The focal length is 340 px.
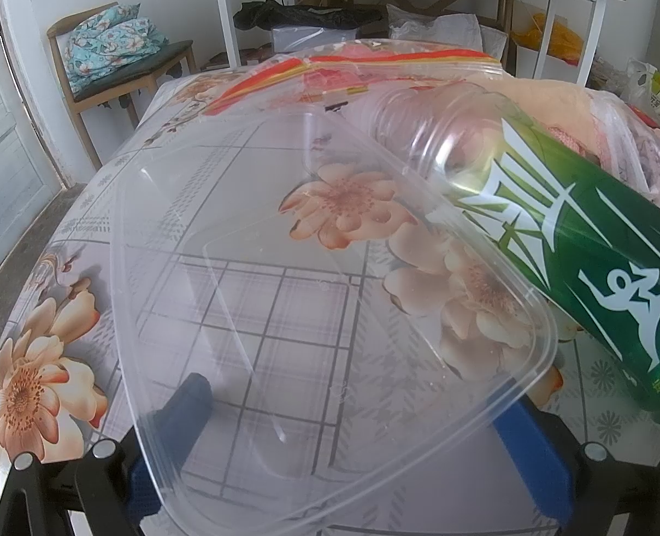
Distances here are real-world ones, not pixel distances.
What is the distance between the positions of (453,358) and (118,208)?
201 mm

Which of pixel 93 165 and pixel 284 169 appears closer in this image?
pixel 284 169

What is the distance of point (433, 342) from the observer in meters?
0.112

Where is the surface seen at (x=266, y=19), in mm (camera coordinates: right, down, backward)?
(-210, -802, -857)

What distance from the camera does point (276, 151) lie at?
0.203 meters

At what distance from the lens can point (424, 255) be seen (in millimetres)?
131

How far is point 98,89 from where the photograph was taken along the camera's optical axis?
74.3 cm

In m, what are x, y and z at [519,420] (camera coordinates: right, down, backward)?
(0.049, 0.039, -0.071)

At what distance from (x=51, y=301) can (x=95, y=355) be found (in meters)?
0.056

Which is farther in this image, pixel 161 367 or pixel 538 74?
pixel 538 74

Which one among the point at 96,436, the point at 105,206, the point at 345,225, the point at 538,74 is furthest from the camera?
the point at 538,74

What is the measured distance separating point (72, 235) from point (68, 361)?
95 mm

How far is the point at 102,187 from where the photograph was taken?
0.201 metres

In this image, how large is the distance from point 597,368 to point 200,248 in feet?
0.616

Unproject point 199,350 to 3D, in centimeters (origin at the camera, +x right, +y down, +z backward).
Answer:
(-5.0, 3.1, -12.1)

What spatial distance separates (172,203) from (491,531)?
0.702 ft

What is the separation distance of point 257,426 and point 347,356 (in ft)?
0.129

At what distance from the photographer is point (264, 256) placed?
0.149 meters

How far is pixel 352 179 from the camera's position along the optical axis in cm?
17.2

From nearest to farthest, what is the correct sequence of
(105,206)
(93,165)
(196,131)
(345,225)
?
(345,225), (105,206), (196,131), (93,165)

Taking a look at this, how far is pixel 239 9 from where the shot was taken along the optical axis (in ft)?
2.729

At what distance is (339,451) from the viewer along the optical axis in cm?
9.3

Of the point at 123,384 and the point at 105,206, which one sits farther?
the point at 105,206
